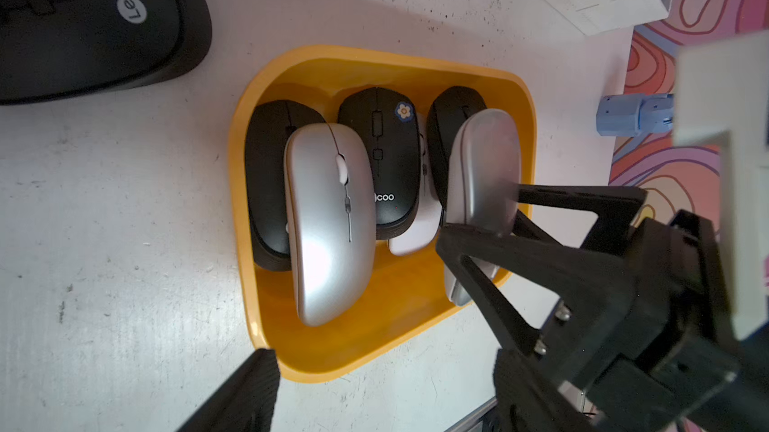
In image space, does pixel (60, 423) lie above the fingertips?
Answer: No.
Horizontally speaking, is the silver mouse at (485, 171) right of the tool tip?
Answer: yes
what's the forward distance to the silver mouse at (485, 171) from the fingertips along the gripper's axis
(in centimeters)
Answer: Around 9.5 centimeters forward.
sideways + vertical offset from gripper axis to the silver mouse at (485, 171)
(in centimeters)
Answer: Shift 5.7 centimeters right and 2.2 centimeters up.
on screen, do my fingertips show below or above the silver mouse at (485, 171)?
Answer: In the photo, the fingertips are below the silver mouse at (485, 171).
